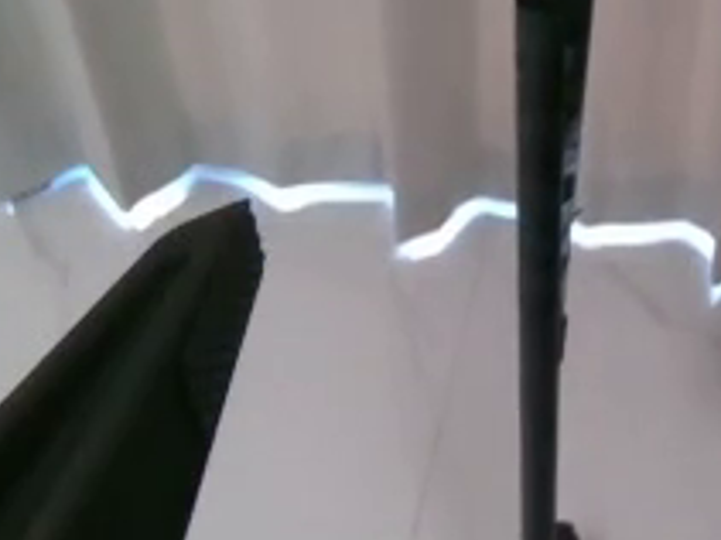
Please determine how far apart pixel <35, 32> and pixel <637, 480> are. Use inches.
34.8

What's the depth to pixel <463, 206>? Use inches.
59.9

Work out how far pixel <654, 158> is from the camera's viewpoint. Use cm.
140.2

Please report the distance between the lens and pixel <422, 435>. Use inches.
50.2

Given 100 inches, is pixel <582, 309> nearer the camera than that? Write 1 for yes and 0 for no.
1

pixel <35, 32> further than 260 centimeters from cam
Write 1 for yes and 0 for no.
0

